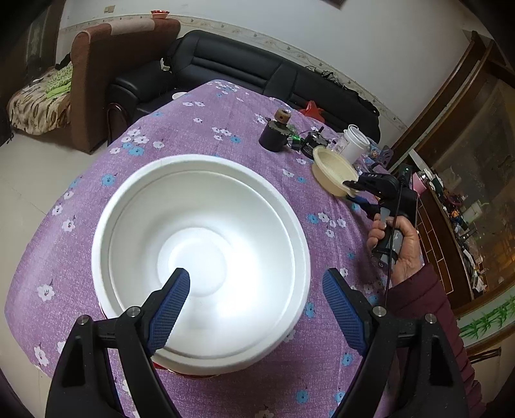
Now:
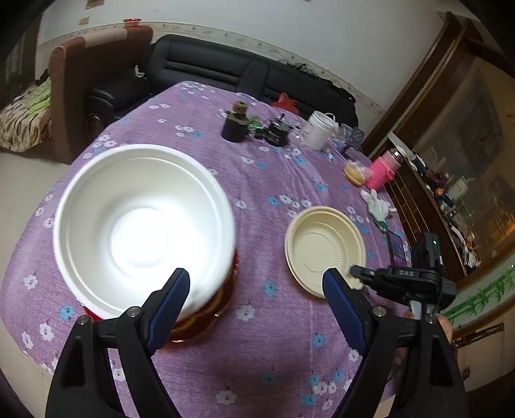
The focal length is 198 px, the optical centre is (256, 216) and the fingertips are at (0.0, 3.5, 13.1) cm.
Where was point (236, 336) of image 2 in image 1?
[277, 358]
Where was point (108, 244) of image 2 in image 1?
[155, 264]
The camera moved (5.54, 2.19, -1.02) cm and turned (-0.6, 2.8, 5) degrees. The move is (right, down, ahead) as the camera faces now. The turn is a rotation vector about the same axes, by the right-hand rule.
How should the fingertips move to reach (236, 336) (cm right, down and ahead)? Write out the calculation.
Same point in image 1: (277, 358)
Lens distortion: too large to triangulate
Estimated depth ≈ 20.8 cm
Right of the camera ≈ -2.4 cm
Down from the camera ≈ 14.6 cm
From the fingertips = (right, down, depth) - fingertips = (-2.4, 14.6, 20.8) - (0.0, 3.5, 13.1) = (-2.4, 11.1, 7.7) cm
Between the fingers? no
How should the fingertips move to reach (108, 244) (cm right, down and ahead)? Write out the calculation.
Same point in image 1: (155, 264)
Lens distortion: too large to triangulate
Estimated depth ≈ 14.3 cm
Right of the camera ≈ -13.6 cm
Down from the camera ≈ 2.6 cm
From the fingertips = (right, down, depth) - fingertips = (-13.6, 2.6, 14.3) - (0.0, 3.5, 13.1) = (-13.6, -0.9, 1.2) cm
Between the fingers? no
